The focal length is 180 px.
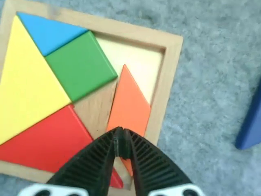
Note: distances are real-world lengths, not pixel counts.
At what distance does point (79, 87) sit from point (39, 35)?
4.1 cm

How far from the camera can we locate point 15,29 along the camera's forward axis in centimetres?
11.9

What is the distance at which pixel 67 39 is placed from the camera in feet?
0.391

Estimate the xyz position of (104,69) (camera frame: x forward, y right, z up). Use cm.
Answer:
(12.0, -2.0, 1.9)

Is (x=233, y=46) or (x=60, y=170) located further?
(x=233, y=46)

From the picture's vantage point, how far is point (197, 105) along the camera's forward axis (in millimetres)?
131

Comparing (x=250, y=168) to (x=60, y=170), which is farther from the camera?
(x=250, y=168)

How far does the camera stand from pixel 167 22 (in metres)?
0.128

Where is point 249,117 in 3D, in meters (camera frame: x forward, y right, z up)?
(0.126, 0.078, -0.013)

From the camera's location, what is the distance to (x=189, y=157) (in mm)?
132

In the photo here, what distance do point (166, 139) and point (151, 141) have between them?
0.048ft

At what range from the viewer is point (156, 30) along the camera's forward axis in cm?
12.8

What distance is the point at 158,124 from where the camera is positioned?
0.403 ft

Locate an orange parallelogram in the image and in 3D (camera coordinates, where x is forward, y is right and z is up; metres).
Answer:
(129, 102), at (0.121, -0.004, -0.003)

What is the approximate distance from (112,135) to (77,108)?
0.031m

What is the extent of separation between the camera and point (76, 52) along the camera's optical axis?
11.9 centimetres

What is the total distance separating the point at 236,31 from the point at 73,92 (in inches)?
4.69

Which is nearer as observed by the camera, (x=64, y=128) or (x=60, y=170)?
(x=60, y=170)
